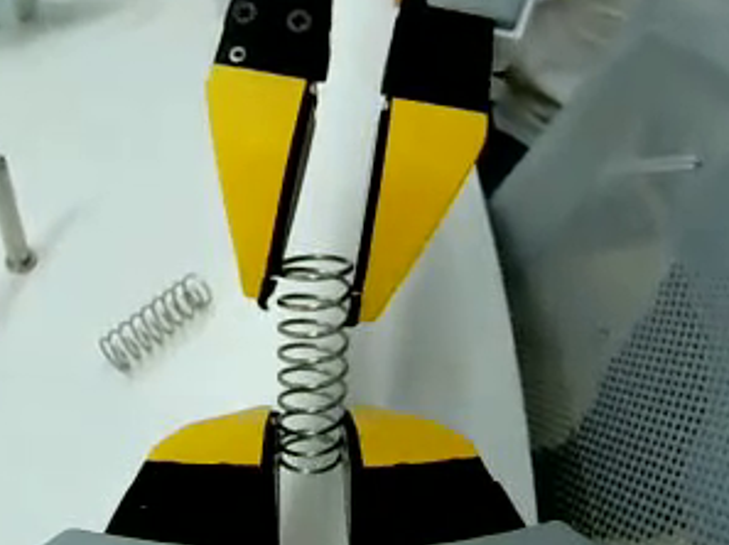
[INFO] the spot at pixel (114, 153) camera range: 308 mm
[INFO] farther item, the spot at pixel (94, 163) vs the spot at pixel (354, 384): The spot at pixel (94, 163)
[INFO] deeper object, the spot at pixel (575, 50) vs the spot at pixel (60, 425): The spot at pixel (575, 50)
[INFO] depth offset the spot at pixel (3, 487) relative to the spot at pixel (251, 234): 33 mm
